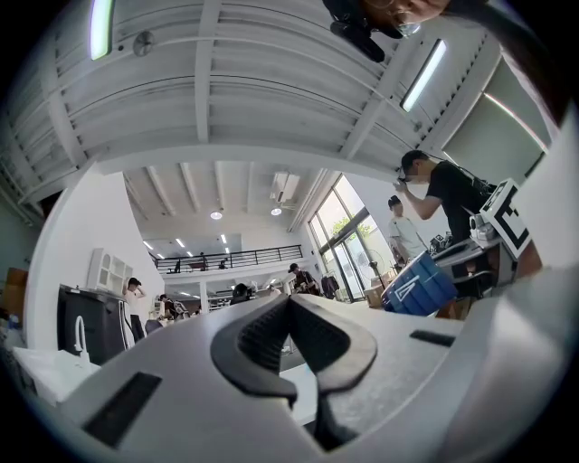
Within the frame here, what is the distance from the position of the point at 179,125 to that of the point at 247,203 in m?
6.072

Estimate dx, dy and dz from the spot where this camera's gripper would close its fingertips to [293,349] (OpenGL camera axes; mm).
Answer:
(75, -1956, -1740)

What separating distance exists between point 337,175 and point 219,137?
4947 millimetres

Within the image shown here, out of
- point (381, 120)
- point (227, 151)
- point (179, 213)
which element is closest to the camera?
point (227, 151)

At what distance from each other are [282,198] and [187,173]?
14.052ft

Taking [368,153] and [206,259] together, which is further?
[206,259]

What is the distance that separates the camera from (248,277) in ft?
20.304

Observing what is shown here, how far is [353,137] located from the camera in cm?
166.8

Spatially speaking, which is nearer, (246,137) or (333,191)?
(246,137)

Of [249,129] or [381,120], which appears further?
[381,120]

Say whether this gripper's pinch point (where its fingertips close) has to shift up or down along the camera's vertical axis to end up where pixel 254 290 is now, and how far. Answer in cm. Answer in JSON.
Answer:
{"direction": "down", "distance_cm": 62.1}

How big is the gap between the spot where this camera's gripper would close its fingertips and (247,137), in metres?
1.815

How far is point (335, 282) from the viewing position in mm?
5546

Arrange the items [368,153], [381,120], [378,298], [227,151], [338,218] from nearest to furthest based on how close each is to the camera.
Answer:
1. [227,151]
2. [381,120]
3. [368,153]
4. [378,298]
5. [338,218]

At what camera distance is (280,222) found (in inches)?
321.80

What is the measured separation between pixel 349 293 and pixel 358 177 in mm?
4360

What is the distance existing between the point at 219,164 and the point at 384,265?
681.8 cm

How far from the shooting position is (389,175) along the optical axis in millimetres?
2360

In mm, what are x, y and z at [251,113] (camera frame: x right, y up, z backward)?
(-411, 1277, -1203)

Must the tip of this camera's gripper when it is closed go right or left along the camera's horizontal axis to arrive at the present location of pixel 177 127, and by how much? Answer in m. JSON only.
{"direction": "left", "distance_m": 1.211}

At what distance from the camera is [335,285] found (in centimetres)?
548.8

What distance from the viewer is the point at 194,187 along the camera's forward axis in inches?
212.44

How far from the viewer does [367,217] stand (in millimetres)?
4139

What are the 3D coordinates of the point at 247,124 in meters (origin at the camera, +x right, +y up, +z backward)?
(-0.468, 1.202, -1.295)

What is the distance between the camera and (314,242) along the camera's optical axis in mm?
6976

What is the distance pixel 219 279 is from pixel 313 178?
6.105 meters

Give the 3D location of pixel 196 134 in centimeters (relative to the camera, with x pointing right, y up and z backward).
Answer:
(-102.9, 107.2, -117.5)
